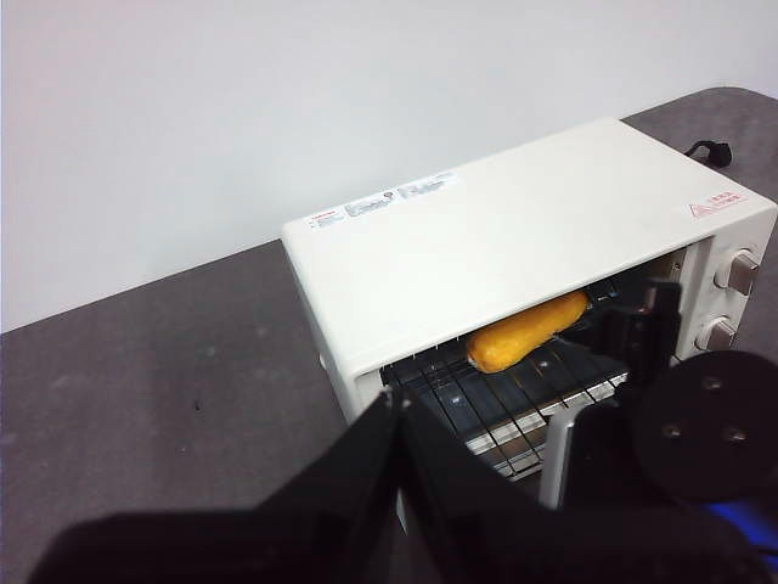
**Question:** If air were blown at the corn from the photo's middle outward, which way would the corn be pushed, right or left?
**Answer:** right

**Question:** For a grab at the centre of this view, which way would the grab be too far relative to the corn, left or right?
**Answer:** left

